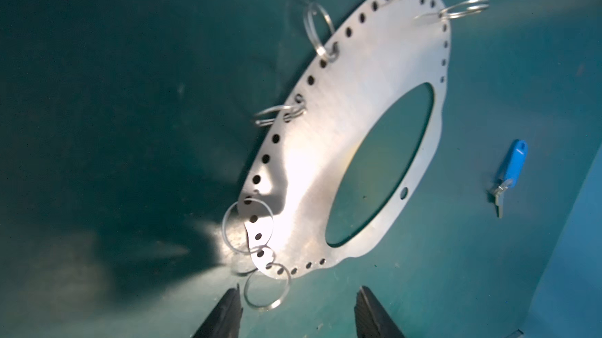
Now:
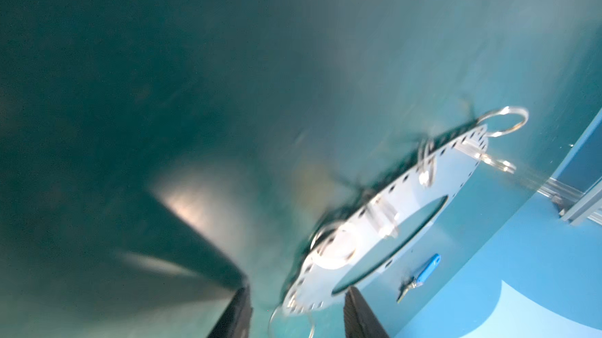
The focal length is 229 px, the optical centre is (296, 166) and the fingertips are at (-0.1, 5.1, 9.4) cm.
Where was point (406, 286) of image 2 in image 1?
[495, 194]
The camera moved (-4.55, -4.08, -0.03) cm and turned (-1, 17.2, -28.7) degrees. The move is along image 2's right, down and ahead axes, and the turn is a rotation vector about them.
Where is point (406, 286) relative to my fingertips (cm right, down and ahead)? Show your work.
Same point in image 1: (495, 194)
Lens distortion: small, but non-square pixels can throw off triangulation
Depth by eye ~ 29.5 cm
Right of the camera ~ 14.2 cm
Down from the camera ~ 14.3 cm
From the fingertips = (right, down, depth) - fingertips = (14.2, 14.3, 29.5) - (-0.1, 5.1, 9.4) = (14.3, 9.2, 20.1) cm
Between the fingers? no
